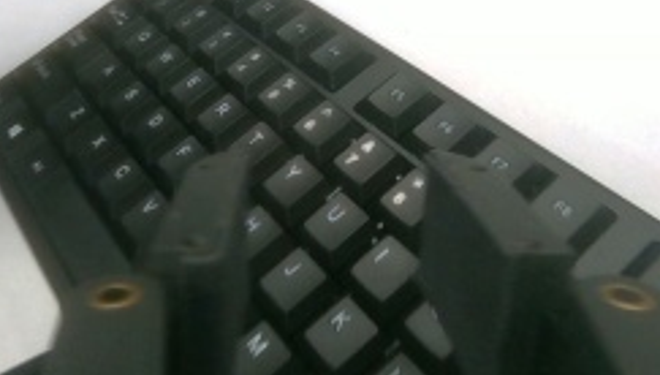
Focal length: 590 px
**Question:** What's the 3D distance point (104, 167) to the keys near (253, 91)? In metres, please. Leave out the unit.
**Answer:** 0.055

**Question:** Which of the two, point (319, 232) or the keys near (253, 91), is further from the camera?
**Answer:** keys near (253, 91)

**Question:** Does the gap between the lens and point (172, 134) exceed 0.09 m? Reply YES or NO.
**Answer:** YES

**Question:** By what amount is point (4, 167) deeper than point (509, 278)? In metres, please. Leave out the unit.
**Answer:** 0.129

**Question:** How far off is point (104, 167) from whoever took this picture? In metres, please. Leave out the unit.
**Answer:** 0.188

